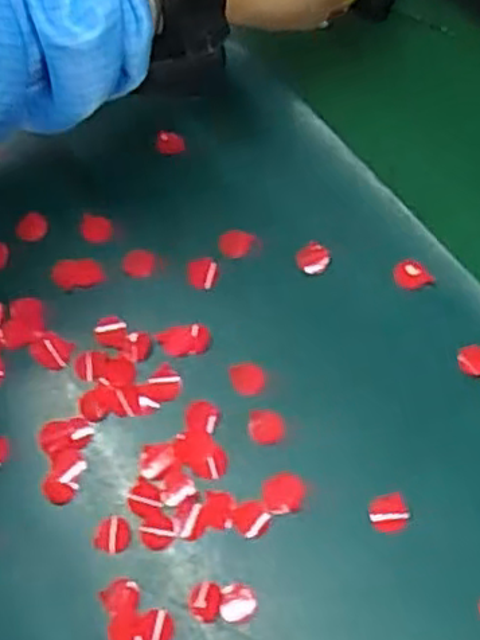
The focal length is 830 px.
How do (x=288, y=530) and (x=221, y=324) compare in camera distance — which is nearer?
(x=288, y=530)

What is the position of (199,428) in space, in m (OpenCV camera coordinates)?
(-0.019, 0.051, 0.401)

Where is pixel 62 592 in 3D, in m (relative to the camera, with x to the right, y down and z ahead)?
(-0.077, 0.118, 0.371)

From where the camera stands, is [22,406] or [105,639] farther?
[22,406]

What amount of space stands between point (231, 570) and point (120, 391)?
98 mm

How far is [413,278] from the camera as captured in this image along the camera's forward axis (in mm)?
428

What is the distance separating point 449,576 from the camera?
37.7 cm

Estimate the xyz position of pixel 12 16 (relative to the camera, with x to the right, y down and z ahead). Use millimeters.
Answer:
(-97, -129, 339)

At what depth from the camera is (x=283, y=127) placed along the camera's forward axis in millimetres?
468

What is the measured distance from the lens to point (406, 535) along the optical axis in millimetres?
383

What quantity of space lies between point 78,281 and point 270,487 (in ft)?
0.481

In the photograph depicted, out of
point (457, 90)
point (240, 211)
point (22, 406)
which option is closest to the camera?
point (22, 406)

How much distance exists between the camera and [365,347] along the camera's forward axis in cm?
42.0

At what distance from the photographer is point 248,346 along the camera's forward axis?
16.32 inches

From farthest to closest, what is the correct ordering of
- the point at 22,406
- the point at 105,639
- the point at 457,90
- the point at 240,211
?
the point at 457,90 > the point at 240,211 > the point at 22,406 > the point at 105,639

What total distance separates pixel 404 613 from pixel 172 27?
0.959ft

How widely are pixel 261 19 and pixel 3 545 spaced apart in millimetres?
295

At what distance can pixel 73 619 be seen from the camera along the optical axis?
1.205 ft

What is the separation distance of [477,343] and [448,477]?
0.067m

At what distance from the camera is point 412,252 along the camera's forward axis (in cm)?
43.3

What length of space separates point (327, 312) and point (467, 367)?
73mm

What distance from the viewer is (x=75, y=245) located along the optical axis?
0.445 m

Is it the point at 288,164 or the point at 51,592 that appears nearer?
the point at 51,592
